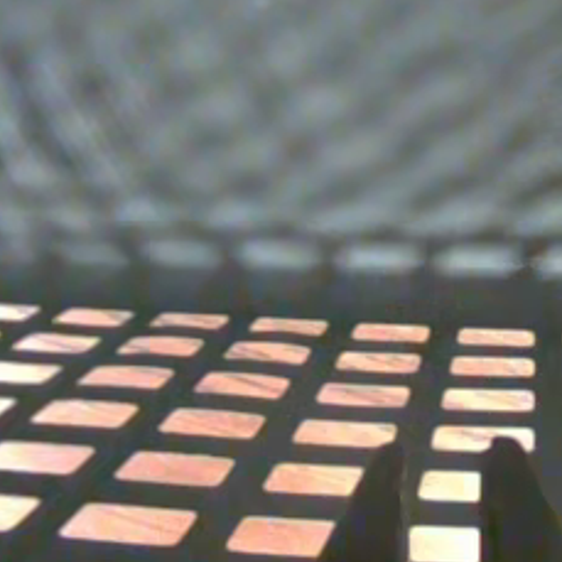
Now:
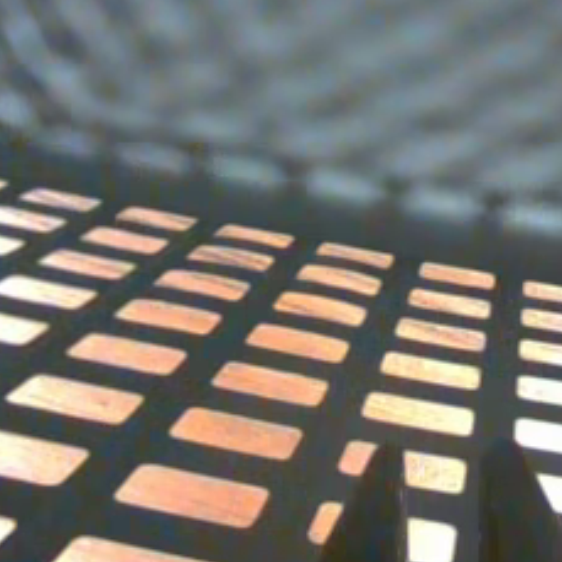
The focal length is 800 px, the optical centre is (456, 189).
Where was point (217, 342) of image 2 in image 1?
[129, 432]
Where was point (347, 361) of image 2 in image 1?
[259, 435]
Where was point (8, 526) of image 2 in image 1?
out of view
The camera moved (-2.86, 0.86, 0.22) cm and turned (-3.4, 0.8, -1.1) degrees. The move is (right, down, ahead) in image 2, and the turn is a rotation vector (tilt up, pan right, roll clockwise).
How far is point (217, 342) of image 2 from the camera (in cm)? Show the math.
In image 1: (129, 432)
Lens distortion: small
Without the rotation = (129, 432) rotated by (3.4, -0.8, 1.1) degrees = (117, 376)
Parallax in x = 117 - 217 = -100 px
Pixels from centre = 117 - 456 = -339 px
Depth = (focal length * move right - pixels from centre * move ahead) / parallax = (800 * (-2.86) - (-339) * 0.22) / (-100) = (-2288 - (-74.58)) / (-100) = -2213.42 / (-100) = 22.1 cm
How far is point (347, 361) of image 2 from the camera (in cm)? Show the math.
In image 1: (259, 435)
Lens distortion: small
Without the rotation = (259, 435) rotated by (3.4, -0.8, 1.1) degrees = (246, 381)
Parallax in x = 246 - 347 = -101 px
Pixels from centre = 246 - 456 = -210 px
Depth = (focal length * move right - pixels from centre * move ahead) / parallax = (800 * (-2.86) - (-210) * 0.22) / (-101) = (-2288 - (-46.2)) / (-101) = -2241.8 / (-101) = 22.2 cm
